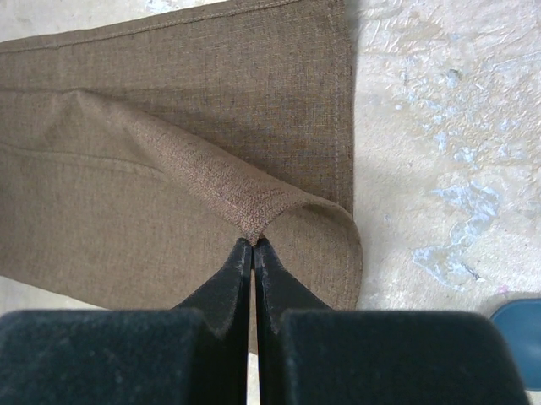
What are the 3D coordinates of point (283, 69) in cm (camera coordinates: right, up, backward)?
(0.8, 8.0, -22.2)

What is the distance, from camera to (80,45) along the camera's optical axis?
281 millimetres

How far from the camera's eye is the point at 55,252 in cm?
32.7

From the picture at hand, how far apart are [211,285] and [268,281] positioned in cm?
1.5

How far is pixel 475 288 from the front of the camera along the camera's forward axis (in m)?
0.200

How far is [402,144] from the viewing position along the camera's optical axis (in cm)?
20.3

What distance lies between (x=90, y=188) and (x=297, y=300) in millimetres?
268

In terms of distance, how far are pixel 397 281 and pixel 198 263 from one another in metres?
0.136

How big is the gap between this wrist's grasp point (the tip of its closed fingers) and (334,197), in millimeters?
88

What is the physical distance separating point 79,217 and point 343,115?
237 millimetres

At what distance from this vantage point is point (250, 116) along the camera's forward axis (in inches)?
9.23

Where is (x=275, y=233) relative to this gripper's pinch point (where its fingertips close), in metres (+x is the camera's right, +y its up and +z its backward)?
(0.010, -0.001, -0.079)

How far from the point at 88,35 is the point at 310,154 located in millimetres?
199

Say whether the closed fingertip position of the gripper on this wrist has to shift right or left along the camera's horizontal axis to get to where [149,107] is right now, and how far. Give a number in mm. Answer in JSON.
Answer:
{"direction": "left", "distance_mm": 81}

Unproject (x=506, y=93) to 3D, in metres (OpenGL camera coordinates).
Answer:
(0.114, 0.053, -0.181)

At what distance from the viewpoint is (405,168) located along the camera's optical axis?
204 mm

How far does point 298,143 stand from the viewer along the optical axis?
0.225 m

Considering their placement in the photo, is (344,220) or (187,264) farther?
(187,264)

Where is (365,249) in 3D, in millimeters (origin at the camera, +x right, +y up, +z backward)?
(56, -28, -220)

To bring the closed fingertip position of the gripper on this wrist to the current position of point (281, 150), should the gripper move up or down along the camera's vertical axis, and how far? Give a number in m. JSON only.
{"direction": "up", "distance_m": 0.050}

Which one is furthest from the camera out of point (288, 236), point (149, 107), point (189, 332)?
point (149, 107)

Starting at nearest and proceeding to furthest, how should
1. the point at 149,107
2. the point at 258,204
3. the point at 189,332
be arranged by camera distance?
the point at 189,332
the point at 258,204
the point at 149,107

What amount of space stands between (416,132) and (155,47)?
18.2cm

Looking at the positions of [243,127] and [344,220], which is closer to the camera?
[344,220]

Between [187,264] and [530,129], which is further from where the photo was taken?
[187,264]

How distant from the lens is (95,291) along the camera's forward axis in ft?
1.020

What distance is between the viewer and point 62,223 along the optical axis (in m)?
0.319
